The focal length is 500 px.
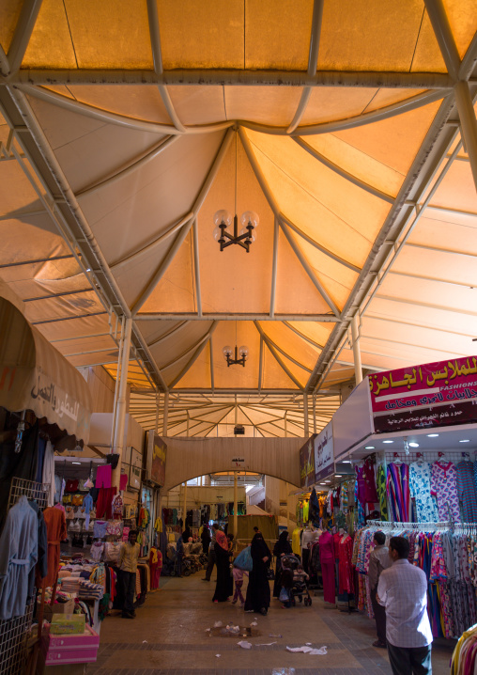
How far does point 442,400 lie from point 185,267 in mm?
7430

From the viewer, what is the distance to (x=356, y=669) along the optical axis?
622cm

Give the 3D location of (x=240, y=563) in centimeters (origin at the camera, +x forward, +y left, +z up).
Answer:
(1051, -5, -475)

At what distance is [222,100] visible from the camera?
777 cm

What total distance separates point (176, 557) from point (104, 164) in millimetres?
13652

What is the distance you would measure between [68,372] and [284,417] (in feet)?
61.5

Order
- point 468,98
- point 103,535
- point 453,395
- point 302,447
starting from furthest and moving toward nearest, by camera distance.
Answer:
point 302,447
point 103,535
point 453,395
point 468,98

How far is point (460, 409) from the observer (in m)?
6.91

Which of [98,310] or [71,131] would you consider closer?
[71,131]

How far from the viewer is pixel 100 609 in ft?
24.2

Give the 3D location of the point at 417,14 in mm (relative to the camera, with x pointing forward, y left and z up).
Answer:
(5660, -2026, 3653)

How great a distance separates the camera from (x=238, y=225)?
1162 cm

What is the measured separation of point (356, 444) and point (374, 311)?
4.51 m

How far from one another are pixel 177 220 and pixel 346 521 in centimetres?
796

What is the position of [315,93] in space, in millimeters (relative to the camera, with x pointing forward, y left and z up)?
(7062, -1081, 3443)

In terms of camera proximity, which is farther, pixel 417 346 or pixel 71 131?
pixel 417 346

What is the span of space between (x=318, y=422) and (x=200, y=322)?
1188 centimetres

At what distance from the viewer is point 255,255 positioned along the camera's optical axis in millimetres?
12391

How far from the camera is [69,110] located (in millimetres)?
6906

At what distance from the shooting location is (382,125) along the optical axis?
24.2 feet

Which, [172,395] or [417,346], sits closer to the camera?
[417,346]

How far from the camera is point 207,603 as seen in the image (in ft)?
37.1

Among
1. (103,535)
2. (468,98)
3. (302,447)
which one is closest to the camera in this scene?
(468,98)
